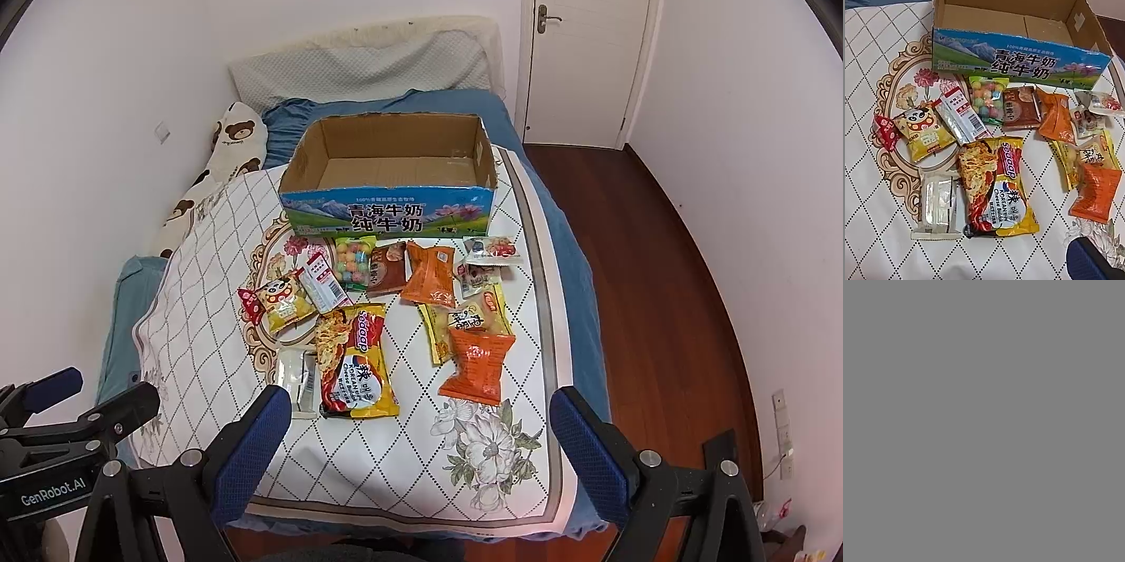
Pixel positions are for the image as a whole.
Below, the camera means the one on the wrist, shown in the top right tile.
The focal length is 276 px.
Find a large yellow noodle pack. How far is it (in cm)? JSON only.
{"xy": [998, 188], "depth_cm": 44.6}
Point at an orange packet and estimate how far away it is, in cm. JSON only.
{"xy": [1096, 192], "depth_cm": 42.7}
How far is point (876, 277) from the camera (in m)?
0.427
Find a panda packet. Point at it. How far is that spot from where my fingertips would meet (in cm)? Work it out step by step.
Where the fingertips would meet: at (949, 230), depth ≈ 13.1 cm
Panda packet: at (924, 132), depth ≈ 46.4 cm
Ahead = object depth - fingertip depth = 46.4 - 13.1 = 33.3 cm
Right of the fingertips ≈ -4.2 cm
Down from the fingertips ≈ -7.8 cm
Straight-line distance = sqrt(ahead^2 + right^2 + down^2) = sqrt(33.3^2 + (-4.2)^2 + (-7.8)^2) = 34.5 cm
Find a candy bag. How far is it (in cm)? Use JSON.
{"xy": [987, 98], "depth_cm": 47.4}
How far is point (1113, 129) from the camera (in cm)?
49.5
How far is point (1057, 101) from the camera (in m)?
0.484
